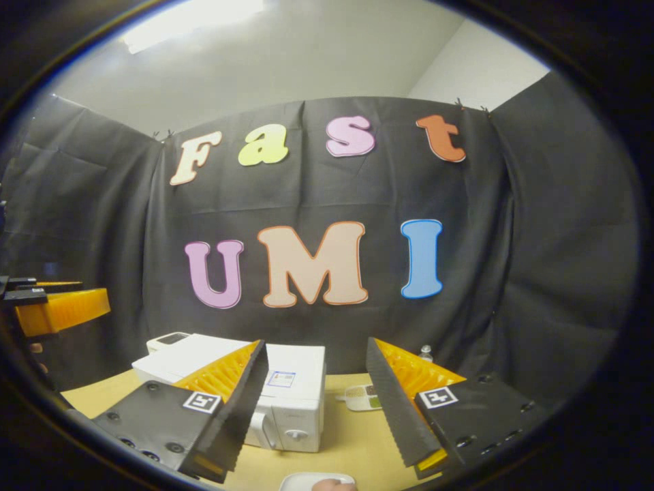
Input: Of the microwave oven at pixel (292, 389) and the white packet at pixel (364, 397), which sits deeper in the scene?
Output: The farther one is the white packet.
Input: From this vantage point, how far off is the spot at (216, 241), in millimetres?
Output: Close to 757 millimetres.
Input: Let me check the distance from the microwave oven at pixel (292, 389) to the white packet at pixel (364, 397). Give it in millimetres.
Output: It's about 373 millimetres.
Input: Tell me the distance from the camera to the spot at (231, 194). Give it in millimetres.
Output: Somewhere near 770 millimetres.
Input: Estimate the camera's range to the spot at (196, 305). Give it in millimetres.
Output: The spot at (196, 305) sits about 738 millimetres away.
Input: what is distance of the spot at (341, 363) to the camera
Give it in millimetres.
Output: Estimated at 701 millimetres.
Input: what depth is the spot at (379, 369) at
Give it in millimetres.
Output: That's 109 millimetres.
